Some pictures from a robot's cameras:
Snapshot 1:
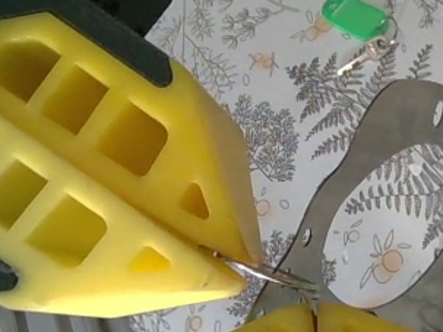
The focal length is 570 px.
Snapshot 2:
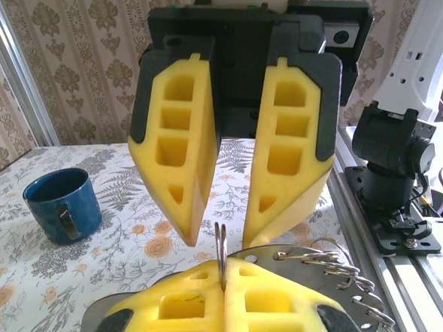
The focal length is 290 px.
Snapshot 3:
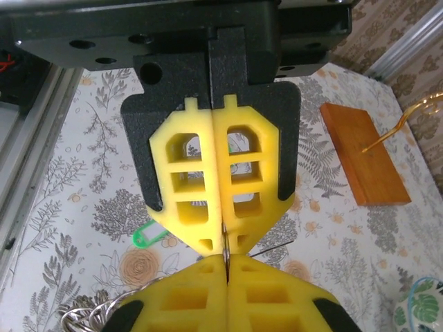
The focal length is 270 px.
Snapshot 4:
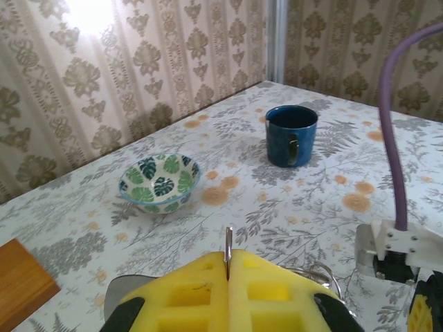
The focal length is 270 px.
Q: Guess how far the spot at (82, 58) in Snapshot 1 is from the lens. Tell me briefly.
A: Approximately 10.5 centimeters.
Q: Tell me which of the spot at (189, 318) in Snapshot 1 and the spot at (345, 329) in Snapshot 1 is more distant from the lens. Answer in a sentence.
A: The more distant is the spot at (189, 318) in Snapshot 1.
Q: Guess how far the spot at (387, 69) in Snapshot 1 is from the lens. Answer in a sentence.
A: It's roughly 31.5 centimeters from the lens.
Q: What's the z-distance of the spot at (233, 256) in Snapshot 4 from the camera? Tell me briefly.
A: Approximately 8.4 centimeters.
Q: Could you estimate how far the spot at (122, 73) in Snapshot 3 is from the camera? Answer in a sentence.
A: The camera is 39.9 centimeters from the spot at (122, 73) in Snapshot 3.
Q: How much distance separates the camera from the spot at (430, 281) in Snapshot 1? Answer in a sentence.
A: The depth is 26.6 centimeters.
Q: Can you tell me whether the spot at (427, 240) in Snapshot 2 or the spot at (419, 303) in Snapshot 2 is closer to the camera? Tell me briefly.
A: Looks like the spot at (419, 303) in Snapshot 2.
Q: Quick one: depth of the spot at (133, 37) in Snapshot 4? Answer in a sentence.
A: It's 53.8 centimeters away.
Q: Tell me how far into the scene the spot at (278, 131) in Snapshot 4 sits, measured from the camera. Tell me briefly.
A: Maybe 44.3 centimeters.
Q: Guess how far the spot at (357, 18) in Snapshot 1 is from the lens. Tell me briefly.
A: About 33.5 centimeters from the camera.
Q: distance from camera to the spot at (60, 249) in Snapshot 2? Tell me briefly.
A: 42.5 centimeters from the camera.
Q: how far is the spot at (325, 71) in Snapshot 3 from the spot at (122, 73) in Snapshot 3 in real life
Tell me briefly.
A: About 46.1 centimeters apart.
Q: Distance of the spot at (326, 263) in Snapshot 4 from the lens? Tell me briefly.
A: 33.1 centimeters.
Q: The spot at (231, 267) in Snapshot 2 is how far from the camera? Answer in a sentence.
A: That's 8.4 centimeters.
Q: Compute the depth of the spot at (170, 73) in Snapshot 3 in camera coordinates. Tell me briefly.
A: About 7.9 centimeters from the camera.
